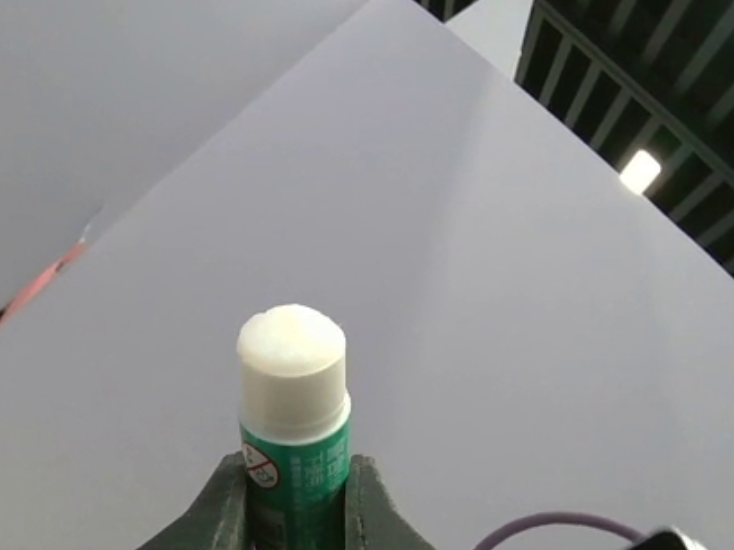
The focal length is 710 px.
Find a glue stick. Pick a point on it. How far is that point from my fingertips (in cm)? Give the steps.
Where the fingertips would meet: at (303, 471), depth ≈ 14.9 cm
Glue stick: at (295, 419), depth ≈ 11.8 cm
Ahead = object depth − fingertip depth = 11.8 − 14.9 = -3.1 cm
Right of the fingertips ≈ 0.0 cm
Down from the fingertips ≈ -1.3 cm
Distance = √(ahead² + right² + down²) = √((-3.1)² + 0.0² + (-1.3)²) = 3.4 cm
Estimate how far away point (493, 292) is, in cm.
85.4
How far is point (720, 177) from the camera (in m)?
2.46
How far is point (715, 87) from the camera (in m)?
2.28
